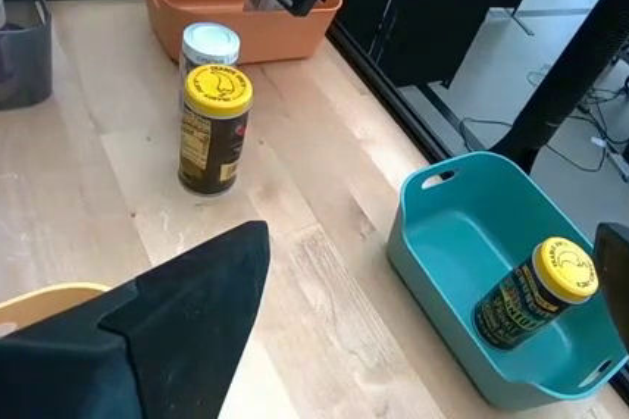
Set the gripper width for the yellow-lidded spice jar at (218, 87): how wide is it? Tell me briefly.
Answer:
48 millimeters wide.
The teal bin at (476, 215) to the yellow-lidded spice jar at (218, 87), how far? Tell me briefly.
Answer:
Around 276 millimeters.
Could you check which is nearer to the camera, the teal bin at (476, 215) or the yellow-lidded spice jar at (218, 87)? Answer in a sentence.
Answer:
The yellow-lidded spice jar is the nearer one.
